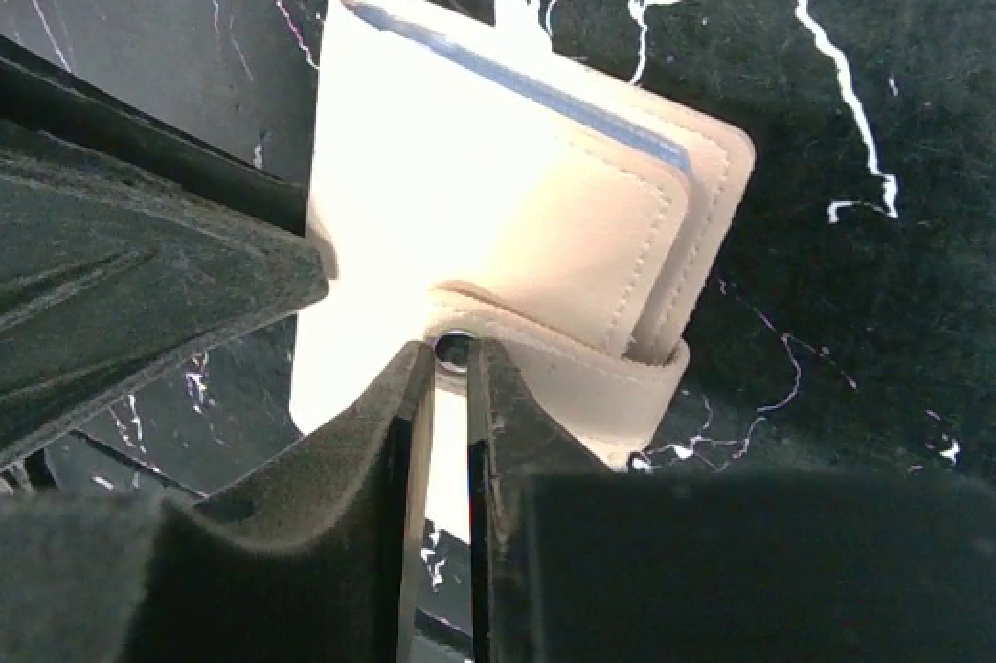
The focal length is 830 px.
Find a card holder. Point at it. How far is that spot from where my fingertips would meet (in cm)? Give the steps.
Where the fingertips would meet: at (445, 358), depth ~ 14.9 cm
Card holder: at (525, 192), depth ~ 13.9 cm
Forward = object depth - fingertip depth = 13.9 - 14.9 = -1.0 cm
Right of the fingertips ~ 1.4 cm
Down from the fingertips ~ -2.9 cm
Distance = sqrt(forward**2 + right**2 + down**2) = sqrt((-1.0)**2 + 1.4**2 + (-2.9)**2) = 3.4 cm
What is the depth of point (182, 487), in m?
0.292
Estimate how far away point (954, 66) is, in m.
0.112
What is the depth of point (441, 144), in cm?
14.3
